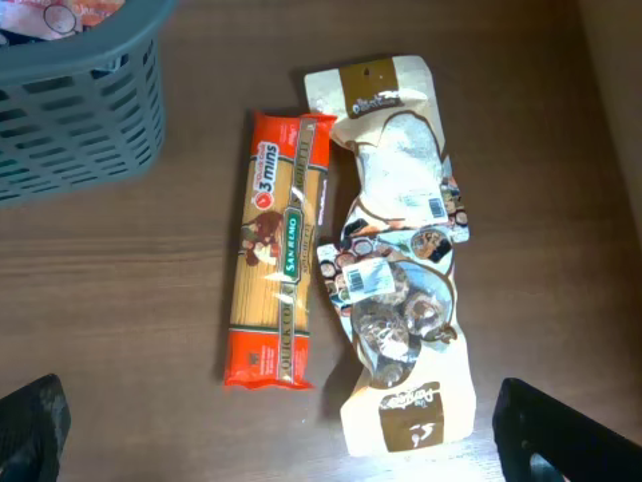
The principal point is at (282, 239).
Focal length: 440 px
> where is the orange San Remo spaghetti packet relative to the camera? answer as x, y, z in meters, using x forward, y right, z down.
(0.459, 0.002, -0.048)
> Give the 3D coordinates of the white label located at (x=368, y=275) relative to the camera origin, in meters, with the axis convention x forward, y right, z down.
(0.465, 0.092, 0.037)
